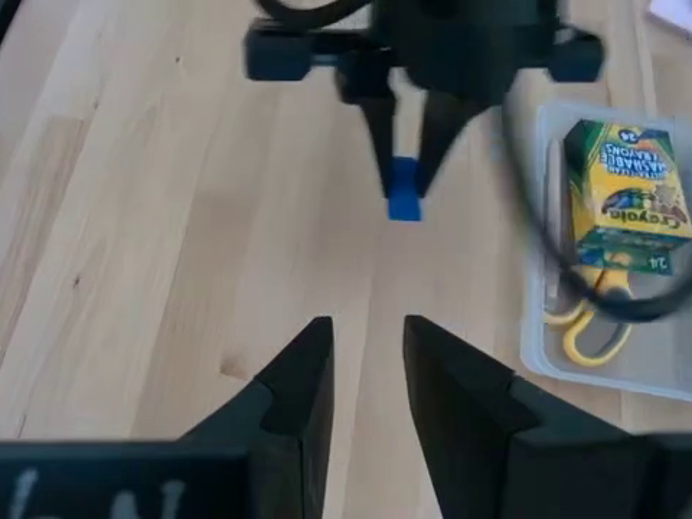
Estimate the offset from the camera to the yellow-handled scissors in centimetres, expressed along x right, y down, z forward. (21.0, 1.8, 34.4)
